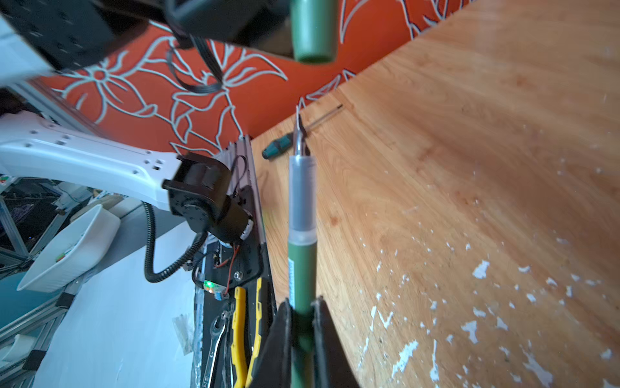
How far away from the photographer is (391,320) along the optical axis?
228 mm

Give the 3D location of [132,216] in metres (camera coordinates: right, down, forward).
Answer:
(-0.503, 0.075, 0.637)

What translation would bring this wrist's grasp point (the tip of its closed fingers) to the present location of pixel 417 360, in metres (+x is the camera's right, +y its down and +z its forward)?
(0.106, 0.098, 0.107)

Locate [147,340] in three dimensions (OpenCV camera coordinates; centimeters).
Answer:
(-25.0, 22.7, 34.9)

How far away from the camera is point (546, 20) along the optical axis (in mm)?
390

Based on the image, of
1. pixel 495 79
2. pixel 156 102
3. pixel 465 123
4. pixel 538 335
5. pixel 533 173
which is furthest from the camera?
pixel 156 102

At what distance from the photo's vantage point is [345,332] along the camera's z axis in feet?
0.785

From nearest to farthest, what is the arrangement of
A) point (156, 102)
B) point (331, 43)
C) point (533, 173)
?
point (331, 43), point (533, 173), point (156, 102)

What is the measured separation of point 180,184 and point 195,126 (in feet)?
1.214

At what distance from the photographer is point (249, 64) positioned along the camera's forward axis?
0.536m

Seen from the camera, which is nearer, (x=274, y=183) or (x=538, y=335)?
(x=538, y=335)

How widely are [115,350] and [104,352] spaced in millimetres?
30

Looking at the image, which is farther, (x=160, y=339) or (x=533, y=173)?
(x=160, y=339)

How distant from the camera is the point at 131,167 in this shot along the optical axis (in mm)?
277

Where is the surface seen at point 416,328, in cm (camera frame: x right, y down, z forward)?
(11.2, 12.9, 21.6)

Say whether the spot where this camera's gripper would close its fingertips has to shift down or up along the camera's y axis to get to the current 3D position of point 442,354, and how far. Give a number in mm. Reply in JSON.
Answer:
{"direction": "down", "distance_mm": 90}

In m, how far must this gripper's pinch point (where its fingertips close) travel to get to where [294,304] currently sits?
0.013

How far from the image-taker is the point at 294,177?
77mm

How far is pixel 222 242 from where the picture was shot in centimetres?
38.9

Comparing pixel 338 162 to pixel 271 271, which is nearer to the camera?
pixel 271 271

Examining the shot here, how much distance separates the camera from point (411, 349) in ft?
0.683

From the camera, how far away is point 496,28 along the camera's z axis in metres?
0.436

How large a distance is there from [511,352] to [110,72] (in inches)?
30.11

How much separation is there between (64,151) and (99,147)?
1.30 inches

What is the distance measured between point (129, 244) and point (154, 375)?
35.0 centimetres

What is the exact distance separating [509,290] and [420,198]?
124 mm

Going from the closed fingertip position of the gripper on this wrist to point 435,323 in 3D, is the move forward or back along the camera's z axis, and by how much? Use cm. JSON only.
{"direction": "forward", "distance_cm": 11.7}
